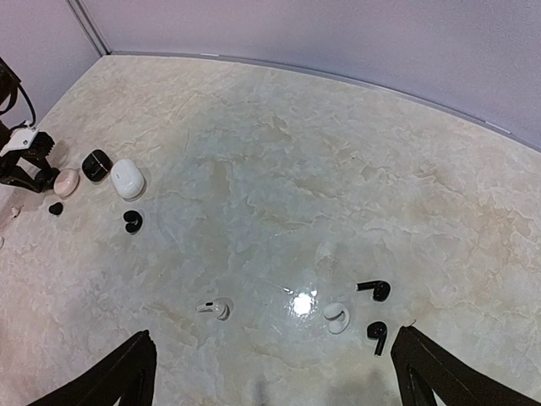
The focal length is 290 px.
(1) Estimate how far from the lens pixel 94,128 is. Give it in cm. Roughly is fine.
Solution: 45 cm
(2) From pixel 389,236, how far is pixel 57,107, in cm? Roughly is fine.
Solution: 73 cm
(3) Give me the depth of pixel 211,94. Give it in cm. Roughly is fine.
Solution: 42 cm
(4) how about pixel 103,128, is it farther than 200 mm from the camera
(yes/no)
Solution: Yes
